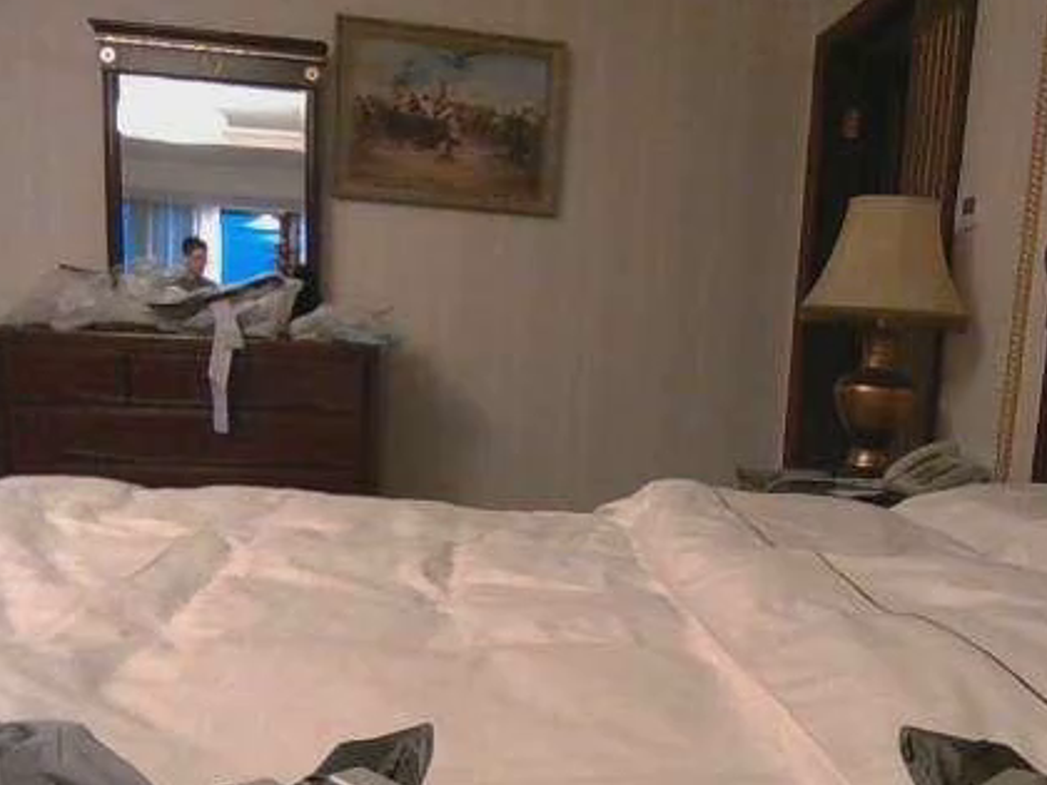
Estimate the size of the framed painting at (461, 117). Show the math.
Real size ~ 80.5 cm
Opposite edges: (337, 106), (561, 126)
Apparent size = sqrt((561 - 337)**2 + (126 - 106)**2) = 225 px
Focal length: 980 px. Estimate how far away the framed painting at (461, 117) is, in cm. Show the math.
Depth = focal length * real size / apparent size = 980 * 80.5 / 225 = 350.6 cm
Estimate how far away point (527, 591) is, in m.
1.186
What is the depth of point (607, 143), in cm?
367.8
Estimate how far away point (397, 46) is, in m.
3.478
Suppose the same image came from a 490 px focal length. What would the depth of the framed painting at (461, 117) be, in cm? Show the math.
Depth = focal length * real size / apparent size = 490 * 80.5 / 225 = 175.3 cm
